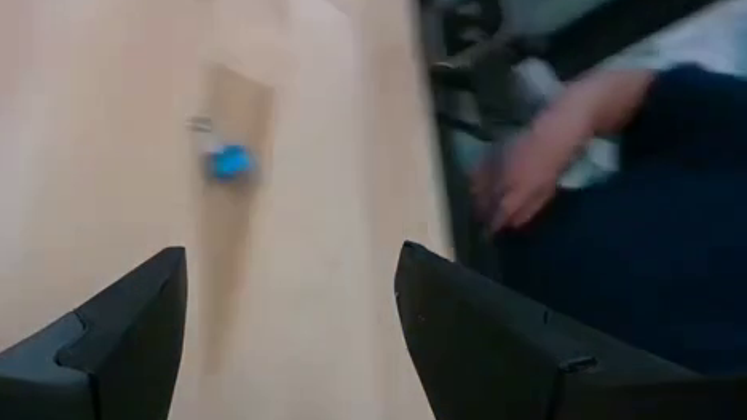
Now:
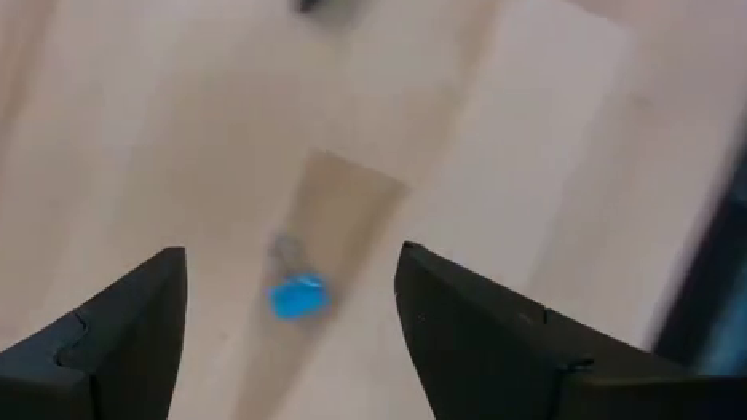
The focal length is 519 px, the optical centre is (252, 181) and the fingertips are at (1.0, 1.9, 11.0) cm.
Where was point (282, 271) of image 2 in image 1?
[208, 142]
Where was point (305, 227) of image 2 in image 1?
[215, 110]
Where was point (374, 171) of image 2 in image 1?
[252, 80]
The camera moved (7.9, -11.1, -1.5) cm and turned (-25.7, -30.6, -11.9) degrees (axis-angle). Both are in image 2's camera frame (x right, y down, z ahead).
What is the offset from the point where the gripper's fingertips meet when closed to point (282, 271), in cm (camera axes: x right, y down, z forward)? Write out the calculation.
Same point in image 1: (208, 142)
Lens distortion: small
With the camera's turn undone = (208, 142) rotated by (25.7, 30.6, 11.9) degrees = (567, -122)
Disparity in y = -122 - 271 = -393 px
Pixels from centre = -122 - 181 = -303 px
Depth = (focal length * move down - pixels from centre * move ahead) / disparity = (519 * (-11.1) - (-303) * (-1.5)) / (-393) = (-5760.9 - 454.5) / (-393) = -6215.4 / (-393) = 15.8 cm
Right of the camera = (x - centre x) * depth / focal length = (282 - 252) * 15.8 / 519 = 0.9 cm
Down from the camera = (y - centre y) * depth / focal length = (271 - 181) * 15.8 / 519 = 2.7 cm
From the fingertips = (right, down, depth) - fingertips = (0.9, 2.7, 15.8) - (1.0, 1.9, 11.0) = (-0.1, 0.8, 4.8) cm
Between the fingers? no
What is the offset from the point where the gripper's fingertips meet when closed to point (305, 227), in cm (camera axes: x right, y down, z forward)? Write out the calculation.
Same point in image 1: (215, 110)
Lens distortion: small
With the camera's turn undone = (215, 110) rotated by (25.7, 30.6, 11.9) degrees = (593, -171)
Disparity in y = -171 - 227 = -398 px
Pixels from centre = -171 - 181 = -352 px
Depth = (focal length * move down - pixels from centre * move ahead) / disparity = (519 * (-11.1) - (-352) * (-1.5)) / (-398) = (-5760.9 - 528) / (-398) = -6288.9 / (-398) = 15.8 cm
Right of the camera = (x - centre x) * depth / focal length = (305 - 252) * 15.8 / 519 = 1.6 cm
Down from the camera = (y - centre y) * depth / focal length = (227 - 181) * 15.8 / 519 = 1.4 cm
From the fingertips = (right, down, depth) - fingertips = (1.6, 1.4, 15.8) - (1.0, 1.9, 11.0) = (0.6, -0.5, 4.8) cm
Between the fingers? no
